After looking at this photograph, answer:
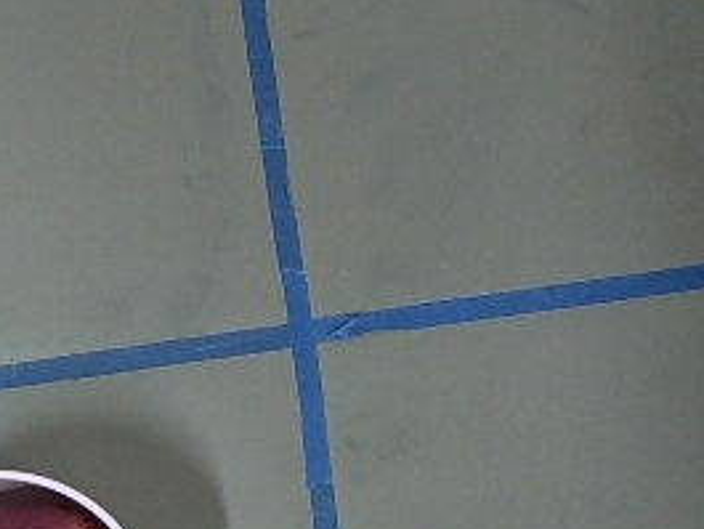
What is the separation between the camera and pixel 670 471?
0.518 m

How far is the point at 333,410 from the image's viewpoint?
50.4cm

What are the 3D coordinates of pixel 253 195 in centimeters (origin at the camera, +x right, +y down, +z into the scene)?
(-4.0, -2.8, 50.0)

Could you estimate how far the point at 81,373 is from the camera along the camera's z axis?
49.4 cm

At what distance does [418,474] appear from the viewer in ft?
1.664

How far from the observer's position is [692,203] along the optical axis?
519 mm

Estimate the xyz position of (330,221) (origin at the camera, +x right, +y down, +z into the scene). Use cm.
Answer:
(-0.9, -1.7, 50.3)

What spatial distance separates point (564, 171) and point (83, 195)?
0.194m

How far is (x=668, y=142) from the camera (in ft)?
1.698

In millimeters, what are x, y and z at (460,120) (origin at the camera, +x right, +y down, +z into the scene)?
(43, -58, 509)

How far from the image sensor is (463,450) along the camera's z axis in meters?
0.509

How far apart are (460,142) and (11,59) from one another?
0.605ft

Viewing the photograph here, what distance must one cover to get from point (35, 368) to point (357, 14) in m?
0.193

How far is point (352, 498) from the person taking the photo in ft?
1.656

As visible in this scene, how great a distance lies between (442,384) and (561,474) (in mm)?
61

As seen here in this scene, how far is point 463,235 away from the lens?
509 millimetres
